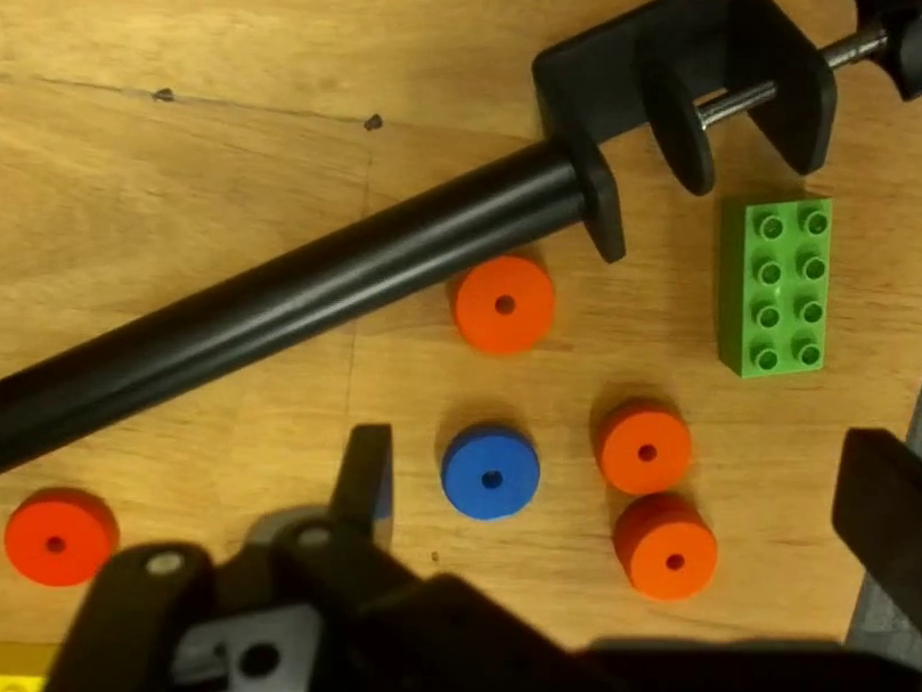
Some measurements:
<question>To push the orange disc out of the shot without it ever being centred, should the camera turn left or right?</question>
<answer>left</answer>
<question>Which direction, left or right, would you tug the orange disc to get it nearer the middle of the image?</question>
<answer>left</answer>
